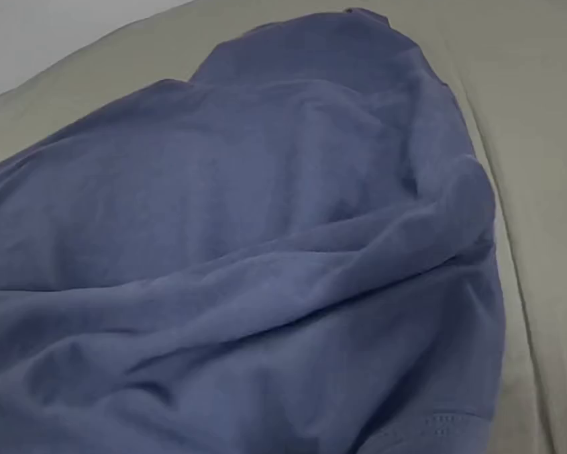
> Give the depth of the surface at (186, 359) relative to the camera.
About 146 mm.
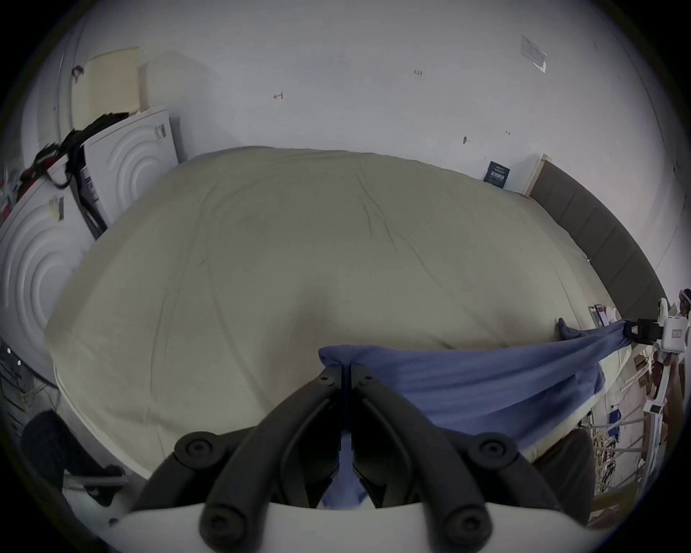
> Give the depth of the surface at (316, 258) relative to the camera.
About 334 mm.
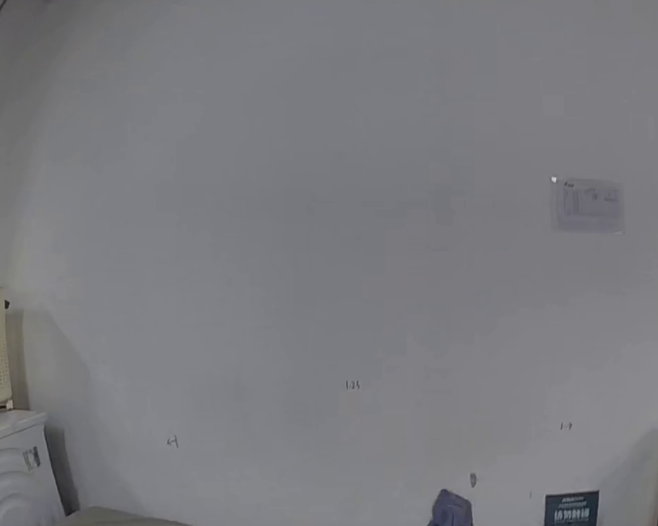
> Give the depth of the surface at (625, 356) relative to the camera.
About 864 mm.
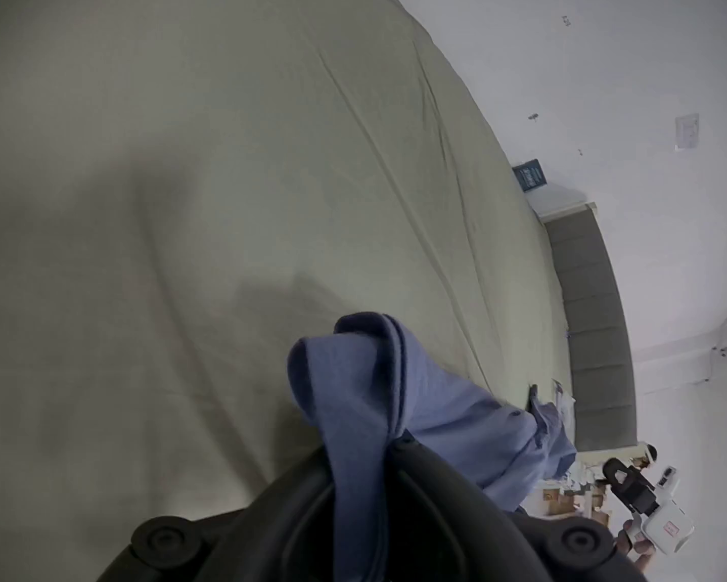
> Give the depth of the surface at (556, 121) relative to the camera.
About 843 mm.
